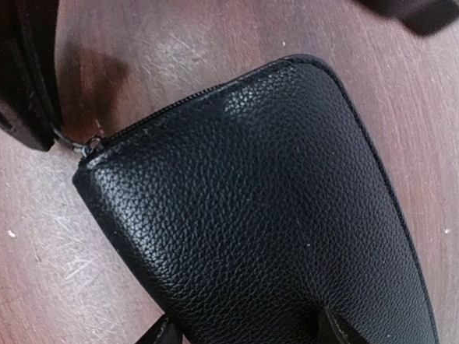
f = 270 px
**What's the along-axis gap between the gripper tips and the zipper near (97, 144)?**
Roughly 2.0 centimeters.

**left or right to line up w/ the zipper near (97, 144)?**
Left.

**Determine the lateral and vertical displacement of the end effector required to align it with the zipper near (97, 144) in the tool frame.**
Left: 5.5 centimeters, up: 6.7 centimeters.

